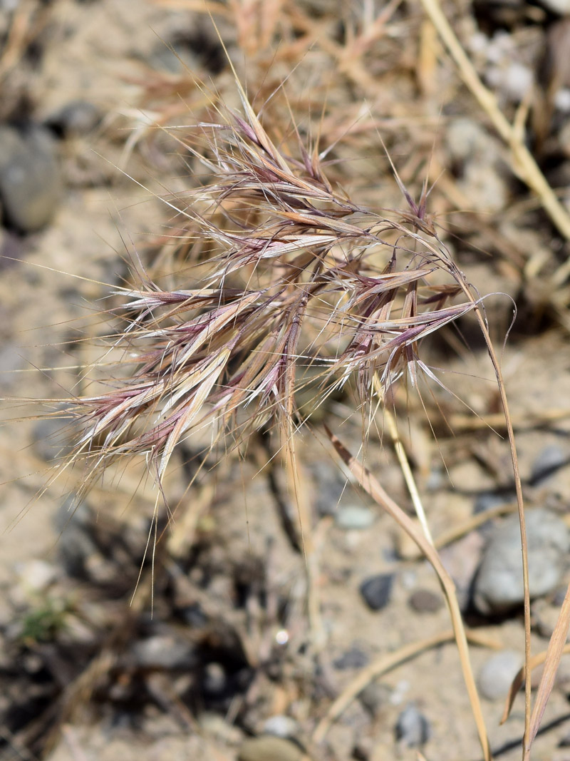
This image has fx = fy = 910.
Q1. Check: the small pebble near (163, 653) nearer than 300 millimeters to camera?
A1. Yes.

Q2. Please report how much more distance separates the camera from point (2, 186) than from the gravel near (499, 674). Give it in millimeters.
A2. Along the viewing axis, point (2, 186) lies beyond the gravel near (499, 674) by 67 millimeters.

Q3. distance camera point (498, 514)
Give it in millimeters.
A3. The distance between the camera and point (498, 514) comes out to 159 millimeters.

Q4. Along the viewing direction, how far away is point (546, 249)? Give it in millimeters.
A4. The distance between the camera and point (546, 249) comes out to 174 millimeters.

